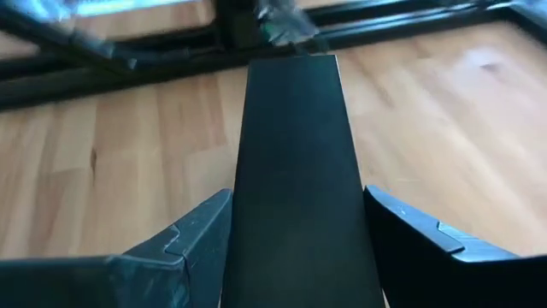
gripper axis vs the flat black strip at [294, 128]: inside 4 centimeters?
yes
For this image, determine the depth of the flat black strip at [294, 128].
Estimated at 12.0 centimeters.
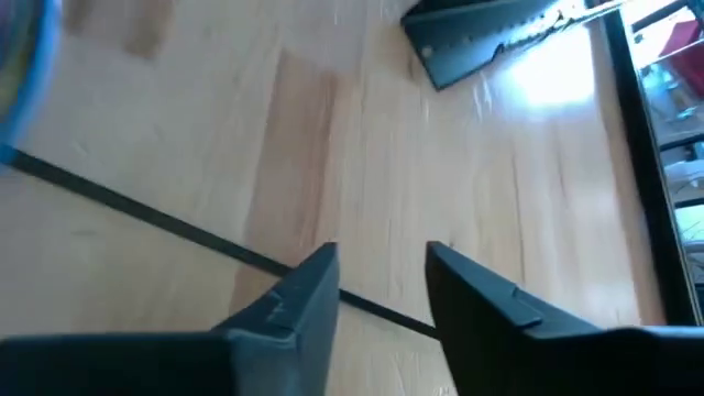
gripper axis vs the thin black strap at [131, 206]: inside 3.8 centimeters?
no
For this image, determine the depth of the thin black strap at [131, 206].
Estimated at 11.3 centimeters.
